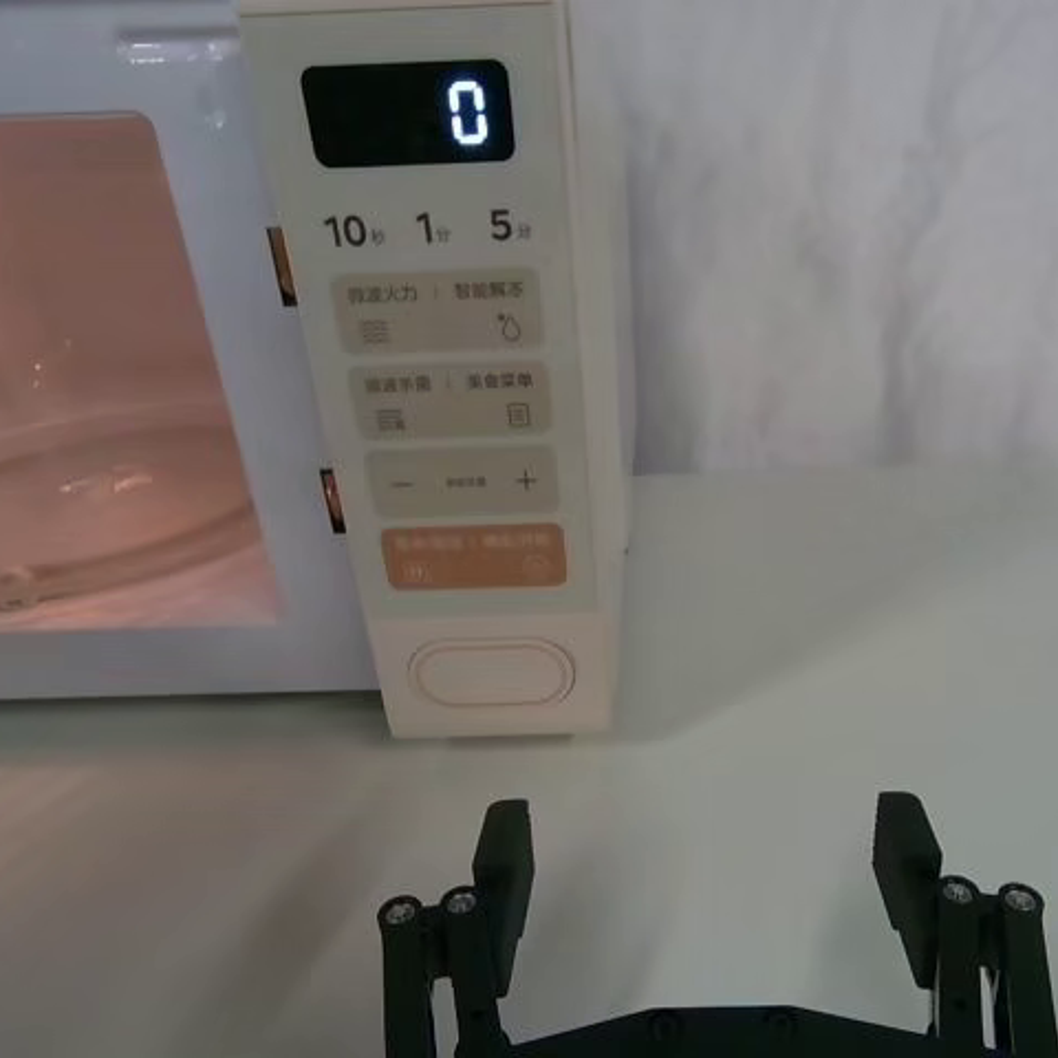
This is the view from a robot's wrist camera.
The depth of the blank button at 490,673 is 30 cm.
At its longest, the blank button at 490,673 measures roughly 6 cm.
